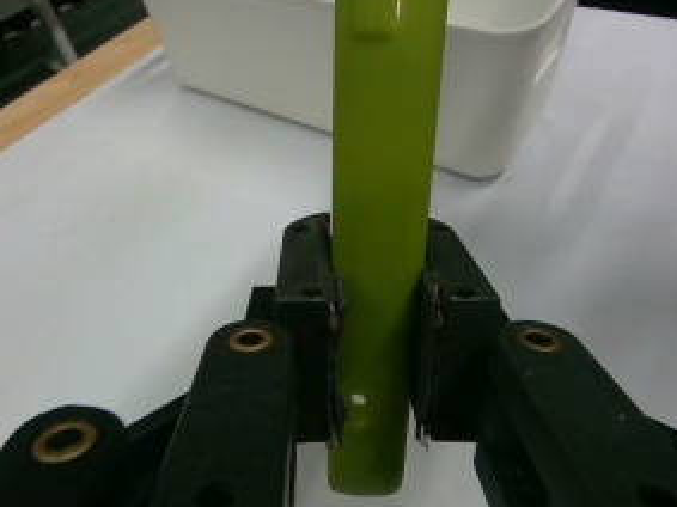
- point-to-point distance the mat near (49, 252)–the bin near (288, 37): 186 mm
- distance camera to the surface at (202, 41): 334 mm
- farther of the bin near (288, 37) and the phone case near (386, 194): The bin
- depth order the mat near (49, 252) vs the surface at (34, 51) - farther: The surface at (34, 51)
